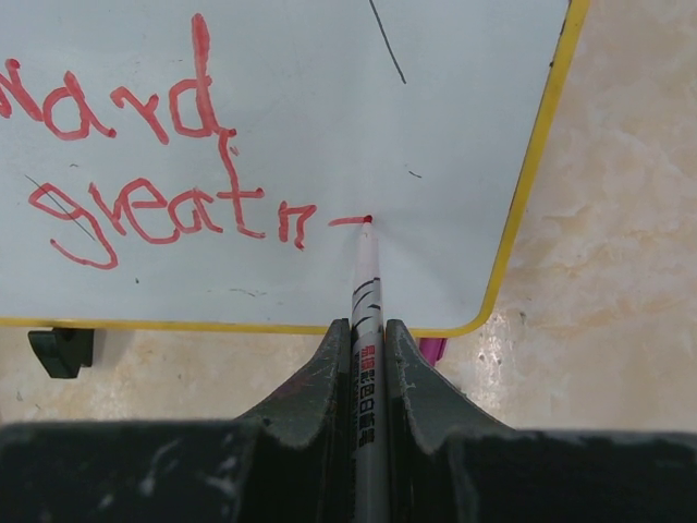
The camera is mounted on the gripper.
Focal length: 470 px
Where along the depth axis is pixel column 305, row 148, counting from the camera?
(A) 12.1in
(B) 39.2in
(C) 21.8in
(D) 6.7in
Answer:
D
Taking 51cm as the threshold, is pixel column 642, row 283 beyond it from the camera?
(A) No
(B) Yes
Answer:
A
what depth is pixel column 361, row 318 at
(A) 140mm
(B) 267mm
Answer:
A
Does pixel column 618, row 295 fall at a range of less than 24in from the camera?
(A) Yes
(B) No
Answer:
A
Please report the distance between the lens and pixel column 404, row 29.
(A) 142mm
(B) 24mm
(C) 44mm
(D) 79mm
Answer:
A
